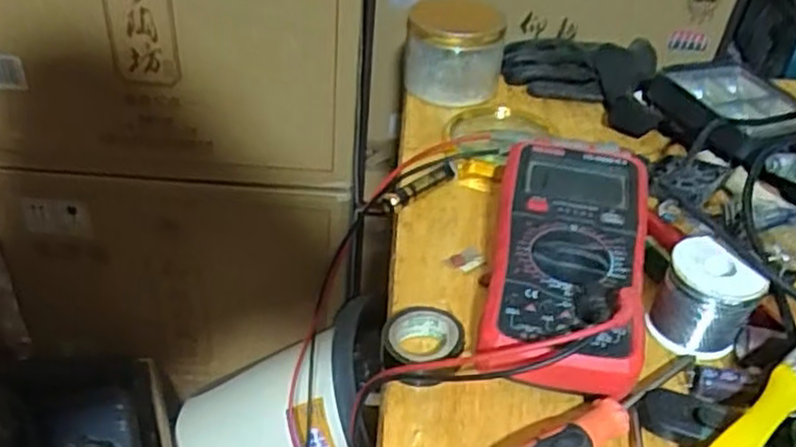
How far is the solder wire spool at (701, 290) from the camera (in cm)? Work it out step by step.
Endpoints: (731, 250), (669, 351)
Physical size ≈ 7.0 cm
Apparent size = √((731 - 669)² + (351 - 250)²) = 119 px
Focal length ≈ 750 px
Depth = focal length · physical size / apparent size = 750 · 7.0 / 119 = 44.1 cm
